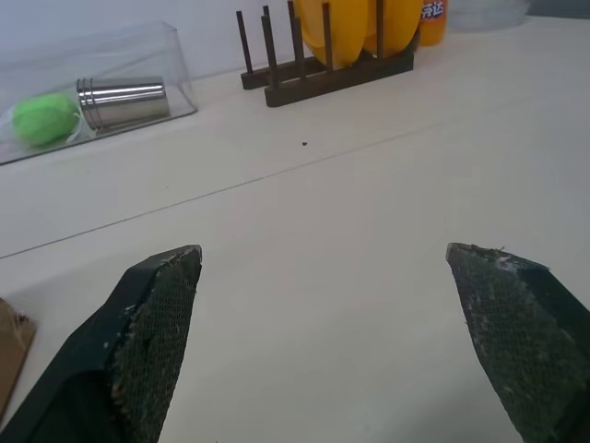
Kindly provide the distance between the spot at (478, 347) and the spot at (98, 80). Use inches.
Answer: Around 18.1 inches.
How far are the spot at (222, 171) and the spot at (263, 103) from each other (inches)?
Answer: Around 6.9 inches.
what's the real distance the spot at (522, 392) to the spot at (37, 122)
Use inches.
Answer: Around 18.6 inches.
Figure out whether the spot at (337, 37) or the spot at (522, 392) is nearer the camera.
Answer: The spot at (522, 392).
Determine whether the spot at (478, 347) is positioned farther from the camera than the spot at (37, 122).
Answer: No.
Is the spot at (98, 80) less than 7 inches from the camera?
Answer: No.
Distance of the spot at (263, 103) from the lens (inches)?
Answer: Around 17.5 inches.
